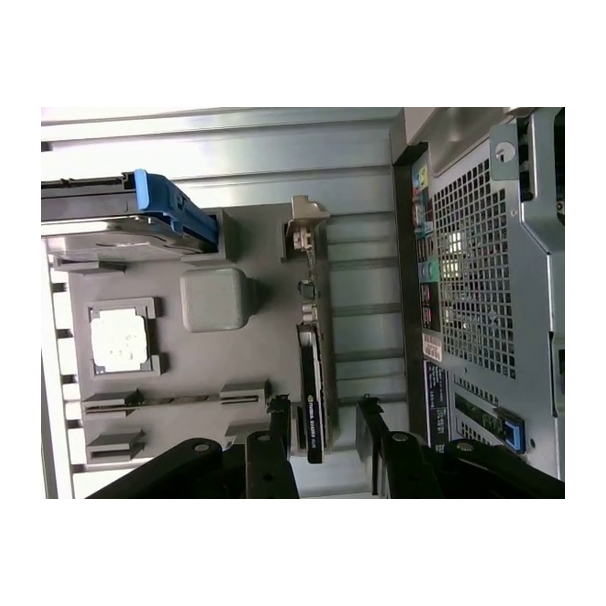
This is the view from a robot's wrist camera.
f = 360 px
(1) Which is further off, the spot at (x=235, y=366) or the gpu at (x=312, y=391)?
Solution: The spot at (x=235, y=366)
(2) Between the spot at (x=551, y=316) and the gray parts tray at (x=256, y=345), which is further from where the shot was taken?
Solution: The gray parts tray at (x=256, y=345)
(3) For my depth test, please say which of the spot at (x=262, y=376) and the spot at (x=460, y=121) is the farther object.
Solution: The spot at (x=262, y=376)
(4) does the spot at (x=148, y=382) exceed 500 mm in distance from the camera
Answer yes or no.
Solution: No
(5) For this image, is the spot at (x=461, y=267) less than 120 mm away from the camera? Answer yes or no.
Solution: No
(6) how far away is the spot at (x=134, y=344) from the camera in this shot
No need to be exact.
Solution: 288 mm
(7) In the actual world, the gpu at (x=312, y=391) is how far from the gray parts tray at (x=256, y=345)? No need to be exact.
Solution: 88 mm
